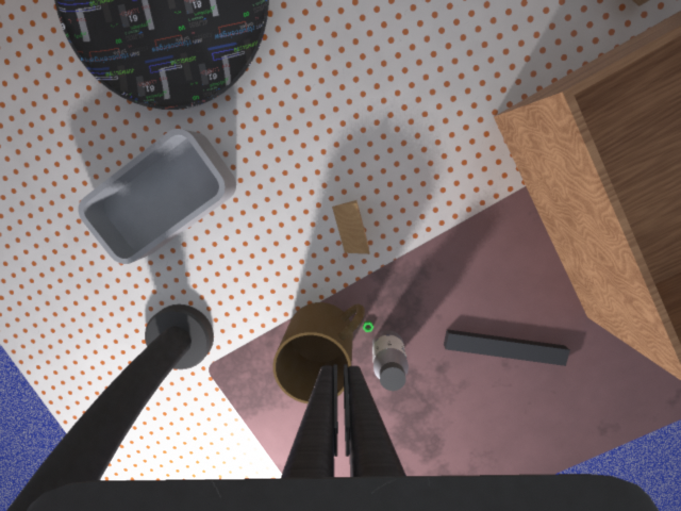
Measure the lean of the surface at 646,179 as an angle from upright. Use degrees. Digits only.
90
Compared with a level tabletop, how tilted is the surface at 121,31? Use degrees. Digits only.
0
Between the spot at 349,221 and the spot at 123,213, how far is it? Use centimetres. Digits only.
29.4
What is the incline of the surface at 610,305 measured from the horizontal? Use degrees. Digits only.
90
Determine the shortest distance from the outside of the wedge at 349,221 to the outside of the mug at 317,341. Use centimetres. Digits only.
6.2
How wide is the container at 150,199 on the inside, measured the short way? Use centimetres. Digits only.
8.1
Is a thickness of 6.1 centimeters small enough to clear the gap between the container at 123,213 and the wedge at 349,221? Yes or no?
yes
